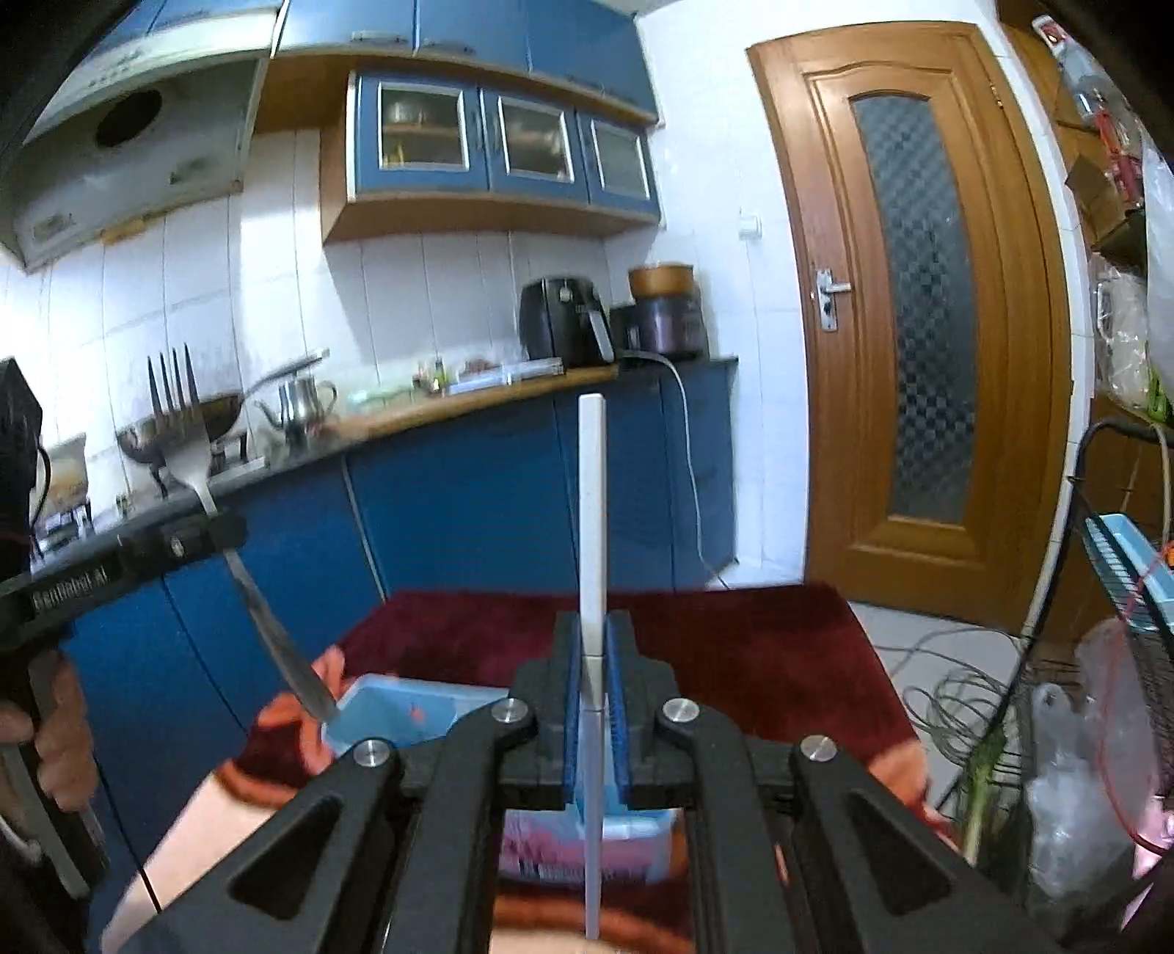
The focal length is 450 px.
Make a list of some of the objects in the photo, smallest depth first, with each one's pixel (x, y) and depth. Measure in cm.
1. light blue plastic basket: [541, 846], 18.6 cm
2. silver kettle: [301, 411], 93.6 cm
3. black air fryer: [564, 318], 116.9 cm
4. brown bowl: [662, 279], 128.3 cm

